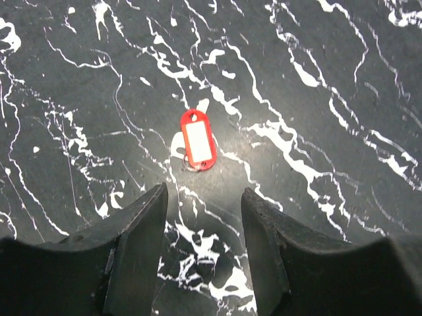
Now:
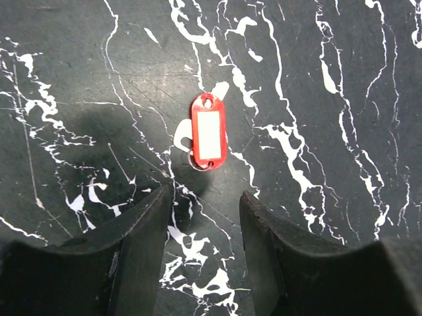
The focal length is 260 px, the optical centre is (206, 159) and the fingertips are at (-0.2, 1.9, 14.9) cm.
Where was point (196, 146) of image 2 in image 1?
[189, 152]
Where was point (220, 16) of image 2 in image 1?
[194, 55]
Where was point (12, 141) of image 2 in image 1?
[60, 169]
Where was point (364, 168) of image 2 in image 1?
[382, 148]
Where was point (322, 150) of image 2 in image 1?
[319, 138]
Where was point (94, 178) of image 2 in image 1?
[114, 188]
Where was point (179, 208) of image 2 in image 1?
[184, 208]
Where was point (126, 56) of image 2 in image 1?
[129, 99]
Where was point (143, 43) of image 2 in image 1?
[140, 87]
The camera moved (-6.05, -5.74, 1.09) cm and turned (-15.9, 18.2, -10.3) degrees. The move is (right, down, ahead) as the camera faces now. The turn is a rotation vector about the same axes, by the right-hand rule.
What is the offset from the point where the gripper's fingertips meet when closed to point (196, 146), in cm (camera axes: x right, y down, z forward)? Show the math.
Match in image 1: (189, 152)
Lens distortion: small
Without the rotation = (189, 152) rotated by (15.9, -18.2, 10.3) degrees = (107, 62)
Parallax in x = 107 − 196 = -89 px
Pixels from centre = 107 − 206 = -99 px
Depth = (focal length × move right − pixels from centre × move ahead) ÷ parallax = (260 × (-6.05) − (-99) × 1.09) ÷ (-89) = (-1573 − (-107.91)) ÷ (-89) = -1465.09 ÷ (-89) = 16.5 cm
Right of the camera = (x − centre x) × depth ÷ focal length = (196 − 206) × 16.5 ÷ 260 = -0.6 cm
Down from the camera = (y − centre y) × depth ÷ focal length = (146 − 159) × 16.5 ÷ 260 = -0.8 cm
From the fingertips = (right, down, depth) − fingertips = (-0.6, -0.8, 16.5) − (-0.2, 1.9, 14.9) = (-0.4, -2.7, 1.6) cm
If I closed now, would that point be between the fingertips? no
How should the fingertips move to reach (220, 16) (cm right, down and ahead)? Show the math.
Match in image 1: (194, 55)
Lens distortion: small
Without the rotation = (194, 55) rotated by (15.9, -18.2, 10.3) degrees = (129, -62)
Parallax in x = 129 − 220 = -91 px
Pixels from centre = 129 − 206 = -77 px
Depth = (focal length × move right − pixels from centre × move ahead) ÷ parallax = (260 × (-6.05) − (-77) × 1.09) ÷ (-91) = (-1573 − (-83.93)) ÷ (-91) = -1489.07 ÷ (-91) = 16.4 cm
Right of the camera = (x − centre x) × depth ÷ focal length = (220 − 206) × 16.4 ÷ 260 = 0.9 cm
Down from the camera = (y − centre y) × depth ÷ focal length = (16 − 159) × 16.4 ÷ 260 = -9.0 cm
From the fingertips = (right, down, depth) − fingertips = (0.9, -9.0, 16.4) − (-0.2, 1.9, 14.9) = (1.1, -10.9, 1.5) cm
If I closed now, would that point be between the fingertips? no
